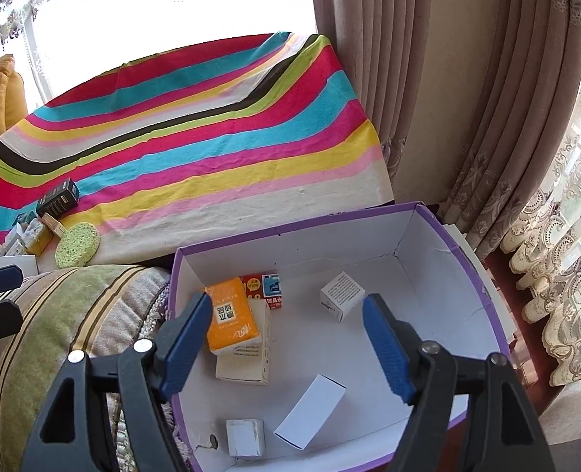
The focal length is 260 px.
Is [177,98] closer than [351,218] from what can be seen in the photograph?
No

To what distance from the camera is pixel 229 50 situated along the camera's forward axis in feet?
1.851

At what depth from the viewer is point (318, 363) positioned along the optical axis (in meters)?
0.281

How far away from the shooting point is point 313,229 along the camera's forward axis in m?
0.286

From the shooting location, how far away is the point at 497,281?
2.847 ft

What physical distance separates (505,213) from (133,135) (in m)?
1.107

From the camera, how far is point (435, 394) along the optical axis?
0.052 meters

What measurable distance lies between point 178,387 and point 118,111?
772 millimetres

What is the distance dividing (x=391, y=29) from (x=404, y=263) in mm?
489

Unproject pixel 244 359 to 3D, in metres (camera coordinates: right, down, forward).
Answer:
(-0.047, 0.130, 0.242)

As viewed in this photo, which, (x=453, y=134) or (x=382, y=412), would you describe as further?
(x=453, y=134)

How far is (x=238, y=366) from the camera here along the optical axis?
0.779 feet

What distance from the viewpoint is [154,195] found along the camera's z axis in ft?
1.045

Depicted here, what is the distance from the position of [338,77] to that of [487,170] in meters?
0.658

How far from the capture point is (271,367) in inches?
10.99

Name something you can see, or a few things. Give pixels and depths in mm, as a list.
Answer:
- orange packet (229, 317): 243 mm
- purple cardboard box (487, 301): 204 mm
- white cube box (341, 296): 296 mm
- small white box (245, 438): 196 mm
- long white box (310, 411): 214 mm
- bright striped cloth (202, 164): 360 mm

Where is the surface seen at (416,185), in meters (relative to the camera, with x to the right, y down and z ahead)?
(0.490, -0.192, 0.893)

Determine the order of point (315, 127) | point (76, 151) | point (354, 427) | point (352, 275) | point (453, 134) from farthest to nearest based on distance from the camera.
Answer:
point (453, 134)
point (76, 151)
point (315, 127)
point (352, 275)
point (354, 427)
